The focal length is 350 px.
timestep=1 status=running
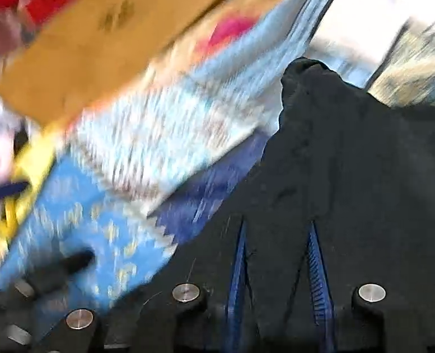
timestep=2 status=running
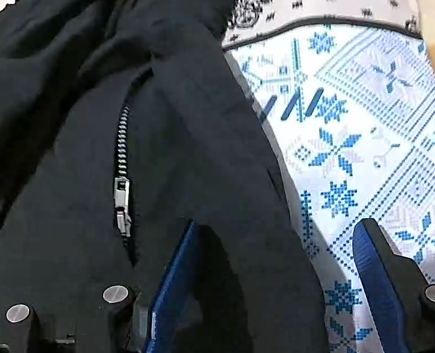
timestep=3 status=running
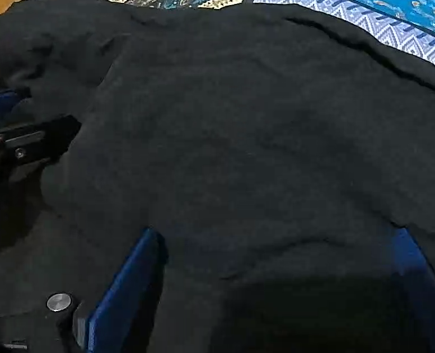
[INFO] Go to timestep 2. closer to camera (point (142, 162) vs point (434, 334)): point (434, 334)
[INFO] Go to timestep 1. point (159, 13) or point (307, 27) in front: point (307, 27)
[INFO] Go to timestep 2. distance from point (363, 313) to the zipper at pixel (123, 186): 0.118 m
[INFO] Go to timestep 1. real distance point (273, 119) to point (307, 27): 0.167 m
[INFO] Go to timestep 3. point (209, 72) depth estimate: 0.133 m
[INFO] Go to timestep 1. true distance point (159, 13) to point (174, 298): 0.648 m
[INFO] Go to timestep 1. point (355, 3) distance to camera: 0.381 m
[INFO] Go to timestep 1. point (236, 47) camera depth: 0.423 m
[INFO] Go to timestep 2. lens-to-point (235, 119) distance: 0.146 m
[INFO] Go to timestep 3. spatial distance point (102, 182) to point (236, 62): 0.073 m
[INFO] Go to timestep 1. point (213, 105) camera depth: 0.352 m
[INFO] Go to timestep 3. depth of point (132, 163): 0.135 m
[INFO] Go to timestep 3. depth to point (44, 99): 0.178 m
